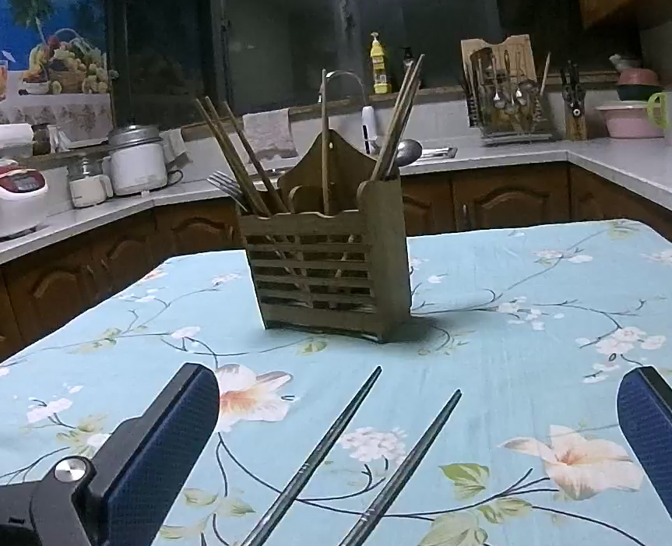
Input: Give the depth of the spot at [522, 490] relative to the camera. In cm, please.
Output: approx. 21.0 cm
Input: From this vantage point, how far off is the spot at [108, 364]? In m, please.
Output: approx. 0.439 m
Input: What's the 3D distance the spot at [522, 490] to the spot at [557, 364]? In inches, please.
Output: approx. 5.2 in
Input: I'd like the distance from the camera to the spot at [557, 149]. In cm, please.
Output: approx. 131.1 cm
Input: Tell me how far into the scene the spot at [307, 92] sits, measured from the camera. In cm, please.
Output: approx. 209.7 cm
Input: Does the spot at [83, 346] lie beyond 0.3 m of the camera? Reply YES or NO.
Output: YES
